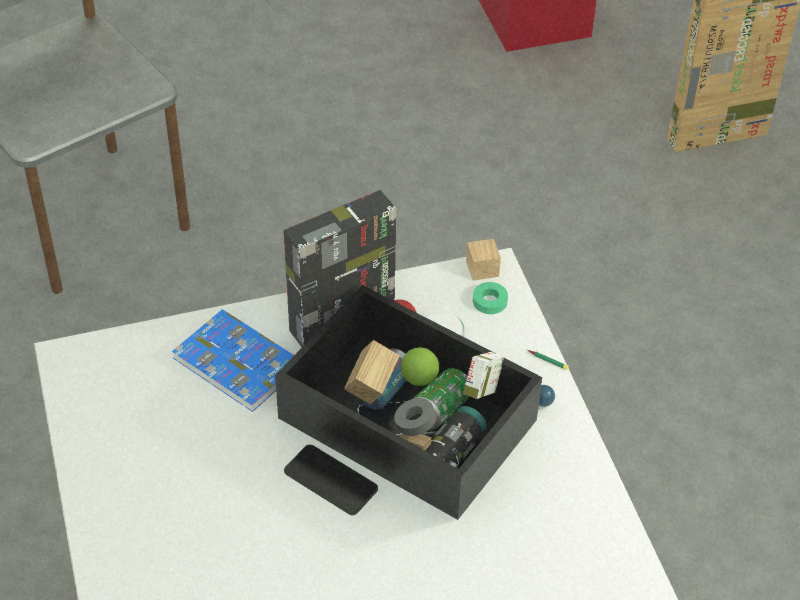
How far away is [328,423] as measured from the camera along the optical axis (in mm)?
2625

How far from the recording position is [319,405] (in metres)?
2.605

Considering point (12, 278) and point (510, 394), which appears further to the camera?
point (12, 278)

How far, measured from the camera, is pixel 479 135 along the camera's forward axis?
431.6 cm

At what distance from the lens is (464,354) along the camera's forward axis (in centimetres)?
270.3

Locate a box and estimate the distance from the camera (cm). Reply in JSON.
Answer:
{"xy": [483, 375], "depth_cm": 258.8}

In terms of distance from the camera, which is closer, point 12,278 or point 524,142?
point 12,278

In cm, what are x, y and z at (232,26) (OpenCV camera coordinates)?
(-50.8, -82.9, 463.6)

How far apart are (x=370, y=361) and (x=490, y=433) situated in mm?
246

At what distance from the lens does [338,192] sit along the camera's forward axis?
163.36 inches

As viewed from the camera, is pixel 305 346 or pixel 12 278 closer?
pixel 305 346

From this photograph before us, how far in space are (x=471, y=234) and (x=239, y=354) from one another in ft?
4.508

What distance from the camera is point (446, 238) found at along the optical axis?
403.6cm

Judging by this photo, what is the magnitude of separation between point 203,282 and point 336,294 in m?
1.212

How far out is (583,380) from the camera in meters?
3.714

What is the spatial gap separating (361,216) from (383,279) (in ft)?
0.577

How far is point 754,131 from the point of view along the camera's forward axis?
4305 mm

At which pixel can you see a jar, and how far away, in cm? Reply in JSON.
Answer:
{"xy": [458, 435], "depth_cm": 261.4}

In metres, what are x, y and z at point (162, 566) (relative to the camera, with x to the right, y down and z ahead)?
(-0.389, 0.437, 2.506)
